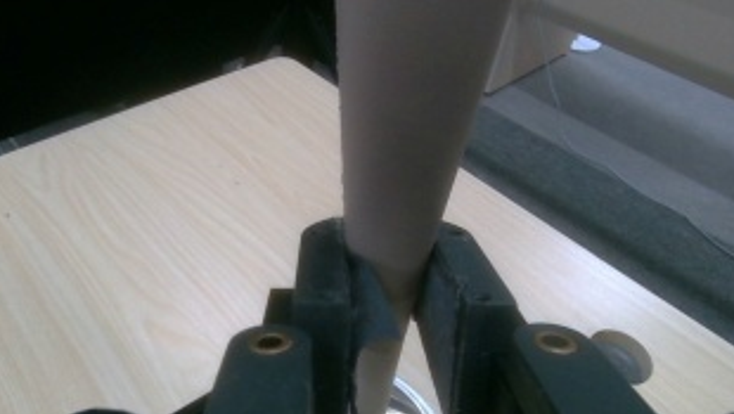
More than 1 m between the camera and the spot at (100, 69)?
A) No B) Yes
A)
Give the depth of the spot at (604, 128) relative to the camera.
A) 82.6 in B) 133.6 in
A)
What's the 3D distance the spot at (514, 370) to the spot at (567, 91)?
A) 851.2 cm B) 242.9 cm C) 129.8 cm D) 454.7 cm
B)
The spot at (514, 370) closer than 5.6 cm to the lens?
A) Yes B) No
B)
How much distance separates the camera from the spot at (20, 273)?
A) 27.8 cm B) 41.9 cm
B)
